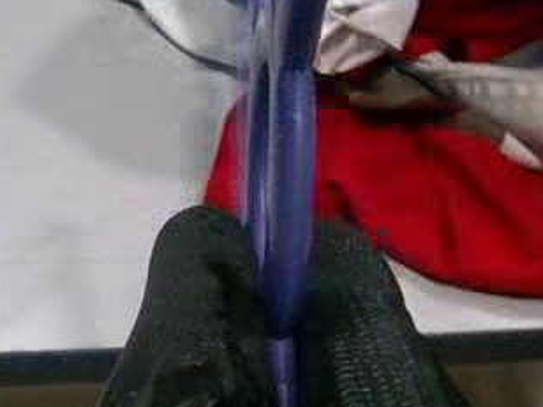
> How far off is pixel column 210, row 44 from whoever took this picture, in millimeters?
356 mm.
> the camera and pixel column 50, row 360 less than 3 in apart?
Nope.
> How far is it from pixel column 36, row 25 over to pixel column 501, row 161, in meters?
0.27 m.
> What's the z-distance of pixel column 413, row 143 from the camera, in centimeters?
28 cm.
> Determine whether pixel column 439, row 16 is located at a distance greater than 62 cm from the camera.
Nope.
